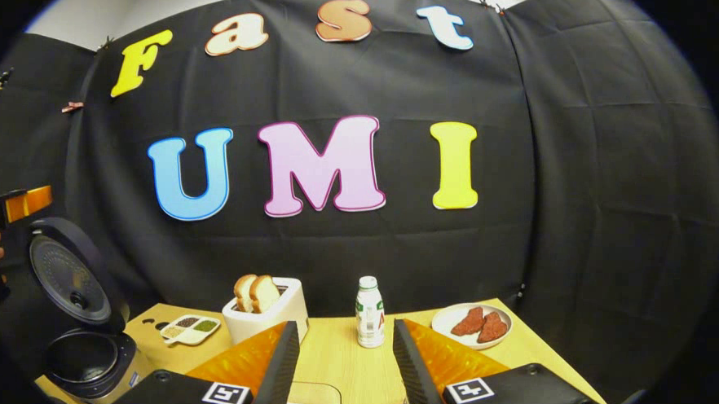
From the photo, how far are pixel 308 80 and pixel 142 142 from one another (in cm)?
62.3

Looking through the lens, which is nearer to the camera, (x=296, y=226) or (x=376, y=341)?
(x=376, y=341)

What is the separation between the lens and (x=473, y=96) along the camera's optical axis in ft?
2.63

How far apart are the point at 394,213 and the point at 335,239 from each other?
0.20m

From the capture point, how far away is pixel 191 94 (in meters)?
0.68

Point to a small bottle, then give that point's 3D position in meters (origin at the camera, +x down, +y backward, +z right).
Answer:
(370, 323), at (0.304, -0.518, 0.028)

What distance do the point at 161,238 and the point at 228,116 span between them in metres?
0.52

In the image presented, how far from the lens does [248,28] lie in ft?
2.29

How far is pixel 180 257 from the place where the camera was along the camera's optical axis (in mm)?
697

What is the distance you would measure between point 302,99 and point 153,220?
672 mm

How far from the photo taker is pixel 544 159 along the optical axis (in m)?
0.80

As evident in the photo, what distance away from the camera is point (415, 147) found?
0.78 meters

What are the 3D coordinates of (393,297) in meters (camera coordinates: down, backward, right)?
(0.349, -0.786, 0.113)

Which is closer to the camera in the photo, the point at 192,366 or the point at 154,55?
the point at 192,366

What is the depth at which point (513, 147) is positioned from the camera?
2.710ft

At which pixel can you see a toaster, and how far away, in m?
(264, 311), 0.459 m

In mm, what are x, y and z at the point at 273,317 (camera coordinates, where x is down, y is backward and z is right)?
(254, -440, -163)

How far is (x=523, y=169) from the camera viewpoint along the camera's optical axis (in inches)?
32.79
